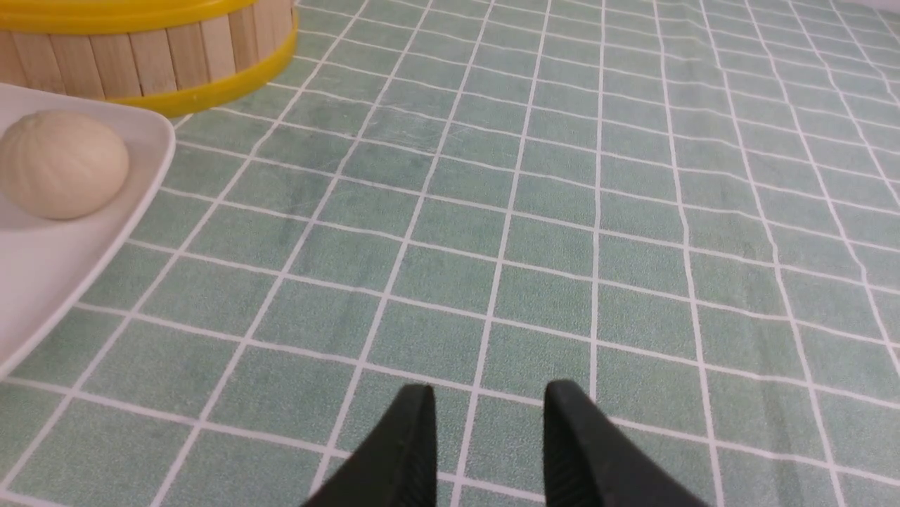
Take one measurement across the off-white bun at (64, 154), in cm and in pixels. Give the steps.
Physical span ~ 4.7 cm
Endpoints: (64, 110), (64, 219)
Apparent span = 219 - 110 = 109 px
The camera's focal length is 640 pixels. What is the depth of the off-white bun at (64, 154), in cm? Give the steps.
Distance from the camera = focal length * physical span / apparent span = 640 * 4.7 / 109 = 27.6 cm
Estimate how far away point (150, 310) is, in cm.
27.0
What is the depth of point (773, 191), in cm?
39.6
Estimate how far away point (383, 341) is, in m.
0.274
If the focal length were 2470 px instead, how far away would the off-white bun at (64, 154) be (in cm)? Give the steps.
Distance from the camera = focal length * physical span / apparent span = 2470 * 4.7 / 109 = 106.5 cm
